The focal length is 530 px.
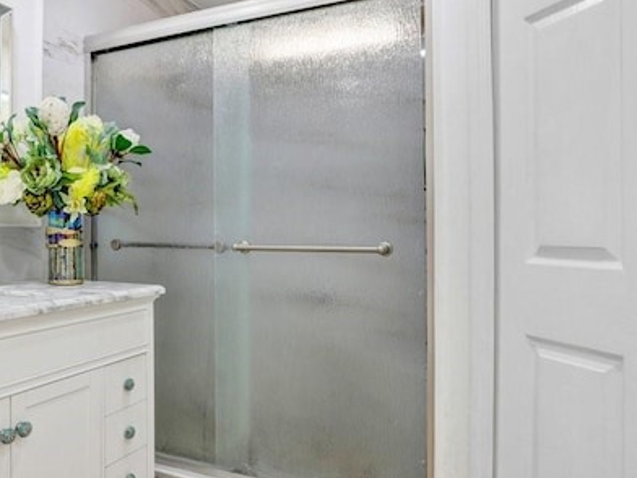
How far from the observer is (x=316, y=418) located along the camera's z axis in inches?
71.0

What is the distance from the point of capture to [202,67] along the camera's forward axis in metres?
1.95

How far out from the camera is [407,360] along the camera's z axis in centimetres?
169

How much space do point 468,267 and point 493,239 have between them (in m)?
0.10

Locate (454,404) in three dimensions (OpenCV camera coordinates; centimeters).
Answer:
(36, 45, 149)

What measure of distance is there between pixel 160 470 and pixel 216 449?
0.23 metres

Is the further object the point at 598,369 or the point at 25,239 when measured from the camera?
the point at 25,239

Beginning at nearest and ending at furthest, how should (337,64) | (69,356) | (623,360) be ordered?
(623,360), (69,356), (337,64)

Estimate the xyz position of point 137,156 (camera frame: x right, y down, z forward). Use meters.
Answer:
(-0.74, -0.33, 2.06)

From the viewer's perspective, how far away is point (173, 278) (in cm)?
201

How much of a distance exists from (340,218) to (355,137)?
0.27 m

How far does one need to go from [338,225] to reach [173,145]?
75 cm

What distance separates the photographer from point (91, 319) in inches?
55.9

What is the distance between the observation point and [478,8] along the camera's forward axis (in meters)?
1.38

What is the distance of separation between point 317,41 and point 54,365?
4.24 ft

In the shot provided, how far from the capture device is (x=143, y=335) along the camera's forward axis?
64.5 inches

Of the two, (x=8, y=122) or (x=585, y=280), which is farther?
(x=8, y=122)

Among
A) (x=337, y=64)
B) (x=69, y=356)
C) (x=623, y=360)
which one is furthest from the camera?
(x=337, y=64)

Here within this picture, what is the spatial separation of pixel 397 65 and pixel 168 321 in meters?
1.25

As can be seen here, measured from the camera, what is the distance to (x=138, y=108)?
6.75 feet

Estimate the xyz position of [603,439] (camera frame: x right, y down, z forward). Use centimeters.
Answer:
(59, 42, 118)

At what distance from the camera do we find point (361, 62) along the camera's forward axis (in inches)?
68.0

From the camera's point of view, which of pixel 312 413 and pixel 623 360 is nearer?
pixel 623 360
